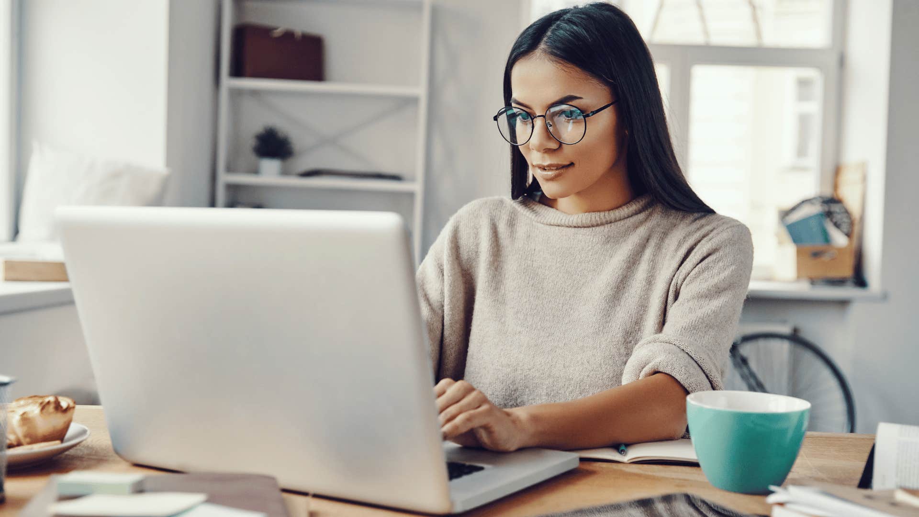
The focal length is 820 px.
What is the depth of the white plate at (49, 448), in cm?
76.1
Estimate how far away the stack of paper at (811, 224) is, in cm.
334.8
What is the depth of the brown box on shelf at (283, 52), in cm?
333.8
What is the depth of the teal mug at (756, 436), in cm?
72.2
